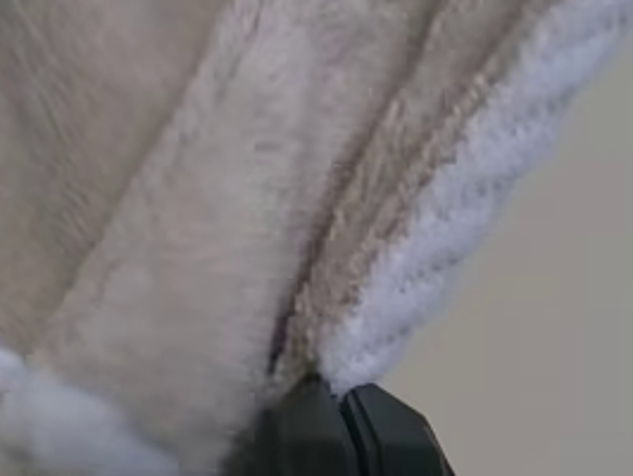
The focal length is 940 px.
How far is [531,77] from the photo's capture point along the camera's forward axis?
0.422 ft

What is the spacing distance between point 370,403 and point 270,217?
0.119 feet

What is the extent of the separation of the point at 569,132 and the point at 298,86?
0.05 metres

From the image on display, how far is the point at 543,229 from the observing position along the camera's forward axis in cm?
16.9

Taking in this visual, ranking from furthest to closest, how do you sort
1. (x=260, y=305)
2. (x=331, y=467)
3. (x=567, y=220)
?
1. (x=567, y=220)
2. (x=260, y=305)
3. (x=331, y=467)

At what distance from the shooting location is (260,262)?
138 millimetres

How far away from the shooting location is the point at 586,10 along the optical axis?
5.13 inches

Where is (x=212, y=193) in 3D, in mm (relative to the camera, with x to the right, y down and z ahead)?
(-16, -6, 142)

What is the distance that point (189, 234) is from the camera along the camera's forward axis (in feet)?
0.46

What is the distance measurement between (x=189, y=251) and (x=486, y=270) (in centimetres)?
5.8

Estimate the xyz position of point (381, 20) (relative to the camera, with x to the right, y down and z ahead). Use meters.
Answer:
(0.009, -0.032, 0.146)

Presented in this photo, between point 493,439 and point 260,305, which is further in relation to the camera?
point 493,439

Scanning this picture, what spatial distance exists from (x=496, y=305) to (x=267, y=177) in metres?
0.05

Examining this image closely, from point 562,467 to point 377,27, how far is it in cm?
8.4

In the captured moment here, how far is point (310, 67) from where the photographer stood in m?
0.15

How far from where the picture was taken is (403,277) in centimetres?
12.5

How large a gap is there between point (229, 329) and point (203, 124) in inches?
1.30

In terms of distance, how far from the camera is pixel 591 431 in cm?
16.9

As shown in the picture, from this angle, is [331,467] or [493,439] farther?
[493,439]

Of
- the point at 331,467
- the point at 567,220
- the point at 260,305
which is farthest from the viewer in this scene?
the point at 567,220

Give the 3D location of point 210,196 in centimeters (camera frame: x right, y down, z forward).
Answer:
(-1.6, -0.6, 14.2)

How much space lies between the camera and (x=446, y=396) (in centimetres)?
17.2
